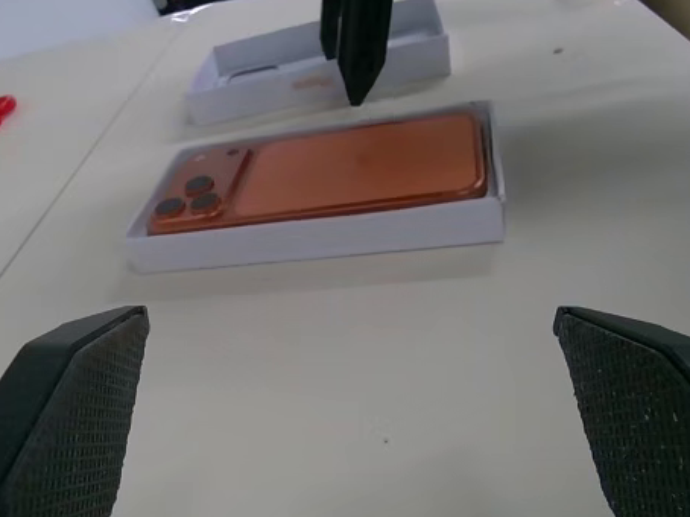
Q: From where this photo was taken, how far away is the phone @ (342, 174)? A rough figure will do.
A: 28 cm
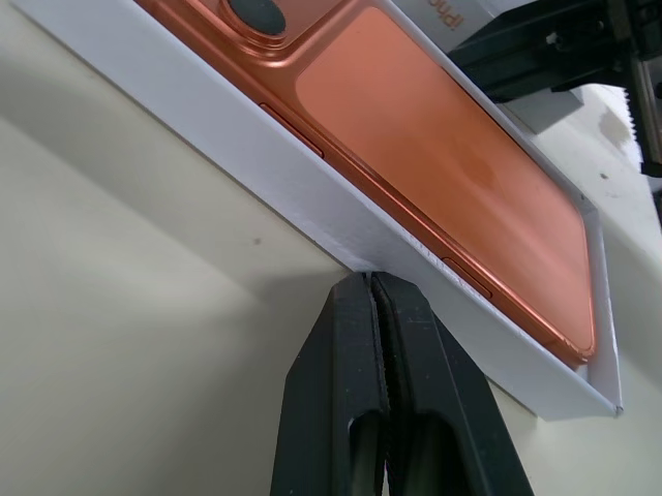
Q: From where this photo was taken, how far away is point (579, 338)? A rough figure will do.
A: 11 cm
